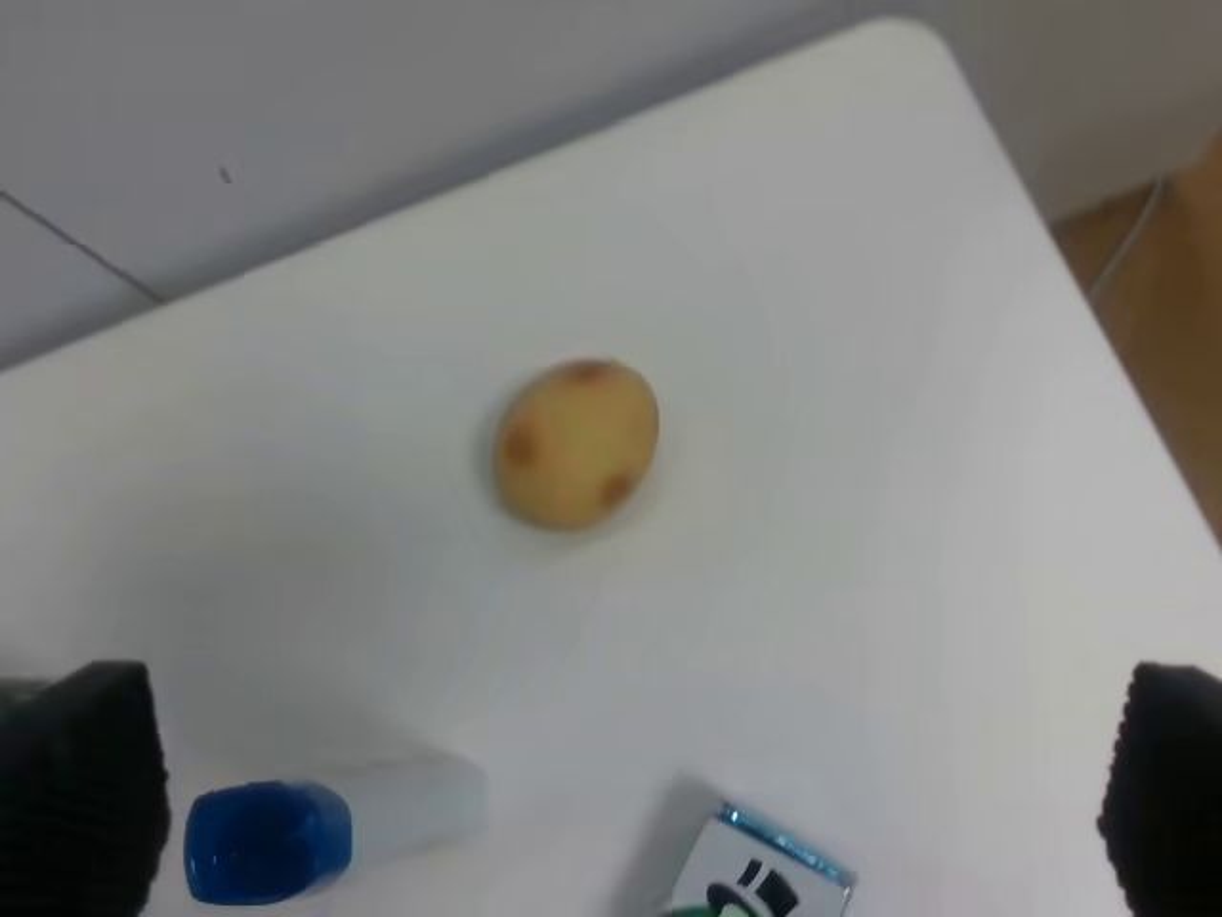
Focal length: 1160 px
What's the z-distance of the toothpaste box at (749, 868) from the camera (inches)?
16.3 in

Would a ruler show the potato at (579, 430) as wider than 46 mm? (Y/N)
Y

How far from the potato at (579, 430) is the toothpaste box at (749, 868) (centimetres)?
17.0 cm

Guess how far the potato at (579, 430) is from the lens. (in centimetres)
44.8 cm

